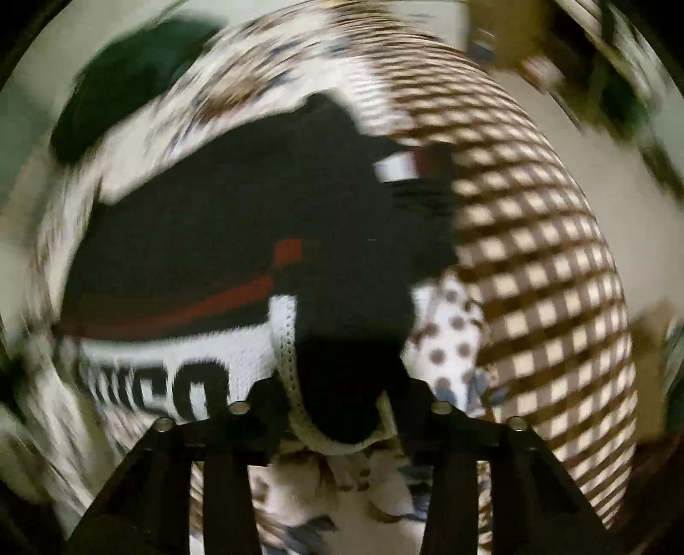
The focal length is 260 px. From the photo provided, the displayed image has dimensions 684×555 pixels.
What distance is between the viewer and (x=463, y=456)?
0.158 ft

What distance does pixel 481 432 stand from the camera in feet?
0.189

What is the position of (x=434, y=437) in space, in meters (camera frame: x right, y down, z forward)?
(0.025, 0.039, 0.057)

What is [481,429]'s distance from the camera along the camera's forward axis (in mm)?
59

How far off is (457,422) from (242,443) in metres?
0.061

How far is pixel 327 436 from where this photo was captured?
0.097 metres

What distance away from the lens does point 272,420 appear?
0.251 feet

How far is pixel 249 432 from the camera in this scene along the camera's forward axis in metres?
0.066

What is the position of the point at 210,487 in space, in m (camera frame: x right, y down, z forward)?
(-0.029, 0.044, 0.040)

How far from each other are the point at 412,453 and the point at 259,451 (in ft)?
0.135

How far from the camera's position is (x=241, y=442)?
0.197 ft

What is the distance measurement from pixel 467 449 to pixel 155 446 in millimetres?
82

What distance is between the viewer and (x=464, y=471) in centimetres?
4.4

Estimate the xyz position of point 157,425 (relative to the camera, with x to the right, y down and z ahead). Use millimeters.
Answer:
(-55, 41, 56)

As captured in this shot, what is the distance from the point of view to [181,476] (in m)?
0.046
